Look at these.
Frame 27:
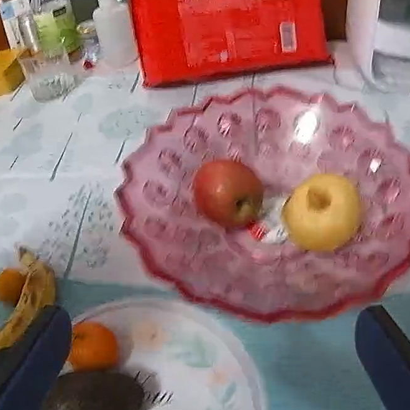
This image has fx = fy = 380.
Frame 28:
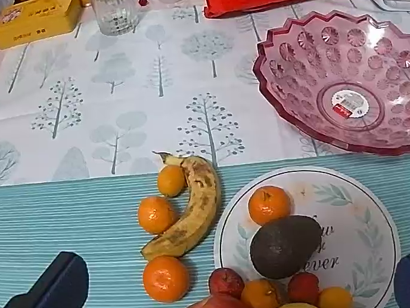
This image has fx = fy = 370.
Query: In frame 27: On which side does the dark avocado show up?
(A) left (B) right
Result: (A) left
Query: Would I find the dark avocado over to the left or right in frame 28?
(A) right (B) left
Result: (A) right
